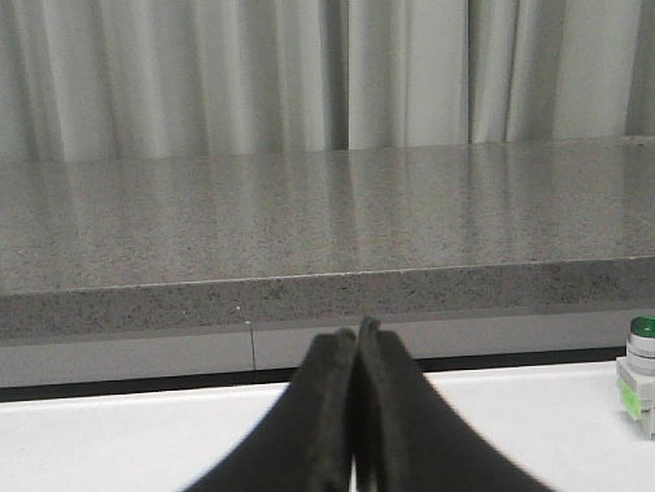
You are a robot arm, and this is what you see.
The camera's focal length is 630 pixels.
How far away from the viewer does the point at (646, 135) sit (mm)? 1160 mm
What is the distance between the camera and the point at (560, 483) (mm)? 409 mm
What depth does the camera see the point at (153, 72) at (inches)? 42.5 in
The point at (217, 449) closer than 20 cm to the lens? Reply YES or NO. NO
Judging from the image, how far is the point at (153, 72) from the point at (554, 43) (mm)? 697 mm
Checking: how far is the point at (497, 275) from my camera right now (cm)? 51.7 cm
